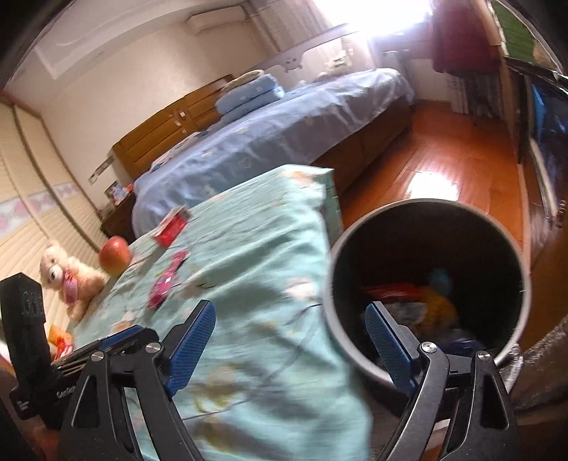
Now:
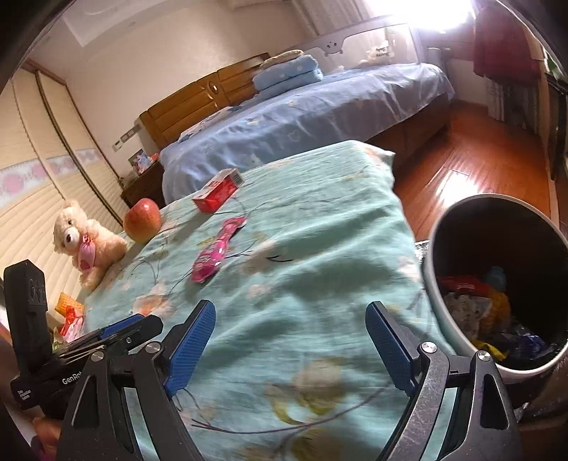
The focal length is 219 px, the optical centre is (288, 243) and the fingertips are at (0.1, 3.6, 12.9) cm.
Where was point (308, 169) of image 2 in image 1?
[241, 200]
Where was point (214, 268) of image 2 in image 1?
[162, 296]
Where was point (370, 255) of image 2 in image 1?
[262, 279]
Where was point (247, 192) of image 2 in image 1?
[193, 226]
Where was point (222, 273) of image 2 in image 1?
[168, 300]
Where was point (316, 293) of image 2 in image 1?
[226, 312]
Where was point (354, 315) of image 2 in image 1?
[249, 329]
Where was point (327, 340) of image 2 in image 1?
[229, 350]
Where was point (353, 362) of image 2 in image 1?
[242, 366]
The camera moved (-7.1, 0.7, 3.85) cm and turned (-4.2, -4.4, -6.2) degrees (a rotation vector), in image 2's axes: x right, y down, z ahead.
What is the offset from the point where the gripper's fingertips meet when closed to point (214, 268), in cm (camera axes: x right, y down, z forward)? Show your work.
In image 1: (162, 296)
Lens distortion: too large to triangulate
Depth by eye ~ 22.0 cm
Right of the camera ~ -7.8 cm
Down from the camera ~ 2.7 cm
Offset = (right, down, depth) - fingertips = (-7.8, 2.7, 22.0) - (0.1, 3.6, 12.9) = (-7.9, -0.9, 9.1) cm
Would the fingertips close on that exact spot? no
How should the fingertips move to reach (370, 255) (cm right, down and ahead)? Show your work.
In image 1: (262, 279)
Lens distortion: small
With the camera's turn undone = (262, 279) rotated by (4.2, 4.4, 6.2) degrees = (276, 260)
Disparity in x = 276 - 370 = -94 px
Pixels from centre = 276 - 288 = -12 px
Depth = (focal length * move right - pixels from centre * move ahead) / disparity = (219 * (-7.1) - (-12) * 3.85) / (-94) = (-1554.9 - (-46.2)) / (-94) = -1508.7 / (-94) = 16.1 cm
Right of the camera ~ 6.3 cm
Down from the camera ~ 0.9 cm
Offset = (right, down, depth) - fingertips = (6.3, 0.9, 16.1) - (0.1, 3.6, 12.9) = (6.2, -2.7, 3.2) cm
Would the fingertips close on that exact spot? no
